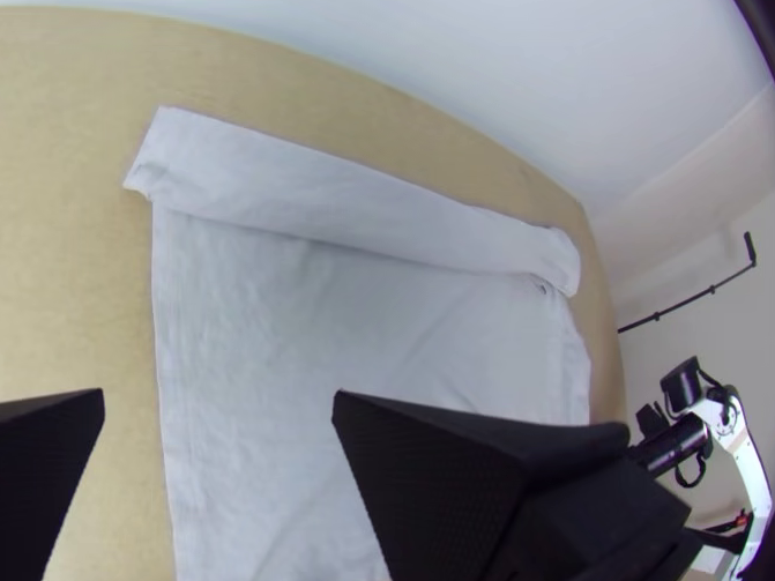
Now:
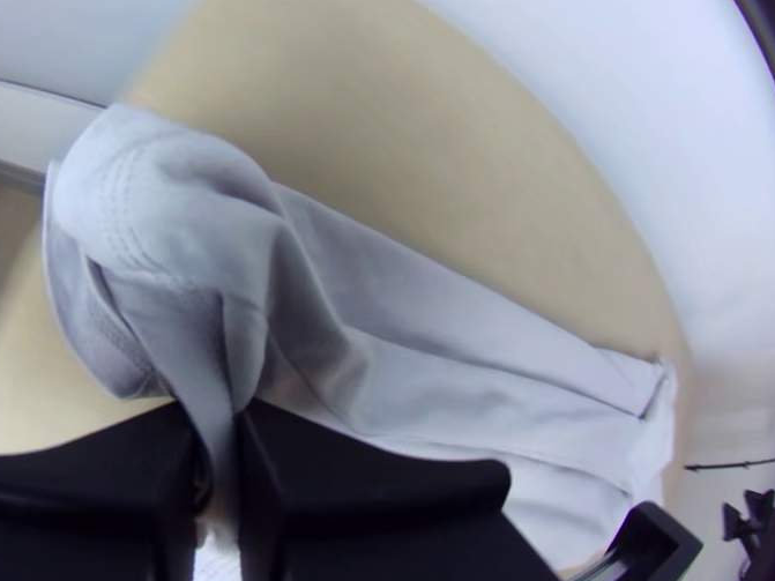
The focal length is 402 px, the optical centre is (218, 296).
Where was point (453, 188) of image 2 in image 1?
[40, 104]
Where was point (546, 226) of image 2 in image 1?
[151, 95]
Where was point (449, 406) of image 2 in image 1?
[16, 204]
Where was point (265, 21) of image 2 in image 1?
out of view
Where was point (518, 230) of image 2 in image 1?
[106, 106]
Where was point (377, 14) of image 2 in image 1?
[20, 33]
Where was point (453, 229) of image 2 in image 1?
[34, 123]
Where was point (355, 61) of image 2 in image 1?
out of view
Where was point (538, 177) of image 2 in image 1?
[149, 70]
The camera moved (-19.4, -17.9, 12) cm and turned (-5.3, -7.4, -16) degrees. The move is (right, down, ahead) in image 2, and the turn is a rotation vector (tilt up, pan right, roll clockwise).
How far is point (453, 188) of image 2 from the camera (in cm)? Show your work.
Same point in image 1: (40, 104)
Lens distortion: too large to triangulate
Depth by eye ≈ 18.7 cm
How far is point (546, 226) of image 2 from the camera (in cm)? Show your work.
Same point in image 1: (151, 95)
Lens distortion: too large to triangulate
Depth by eye ≈ 20.9 cm
